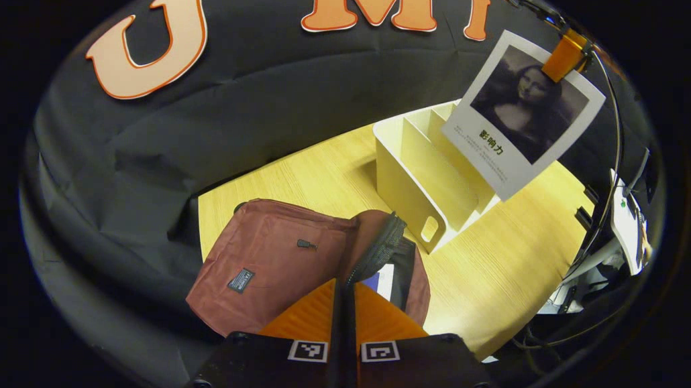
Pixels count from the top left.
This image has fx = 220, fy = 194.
the maroon schoolbag at (273, 261) depth estimate (mm)	322
the point at (286, 68) camera range (mm)	363
range to the point at (227, 309) (mm)	245
the point at (241, 194) range from camera (mm)	567
camera depth of the point at (210, 159) (mm)	480
camera range to the point at (372, 96) (mm)	562
est. distance the maroon schoolbag at (273, 261) to the point at (372, 96) (mm)	543
which nearer the point at (385, 348) or the point at (450, 181)	point at (385, 348)
